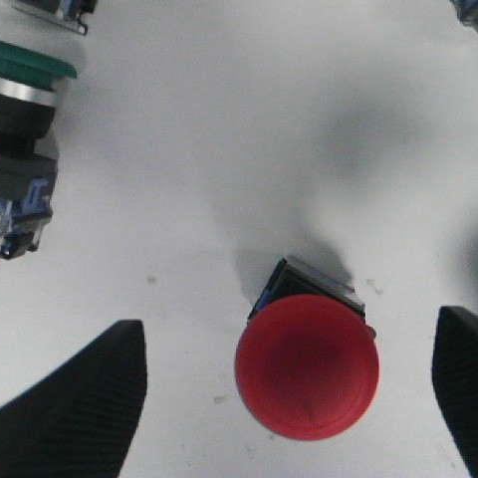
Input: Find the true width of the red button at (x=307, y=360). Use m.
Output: 0.039 meters
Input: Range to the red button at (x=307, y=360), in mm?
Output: 132 millimeters
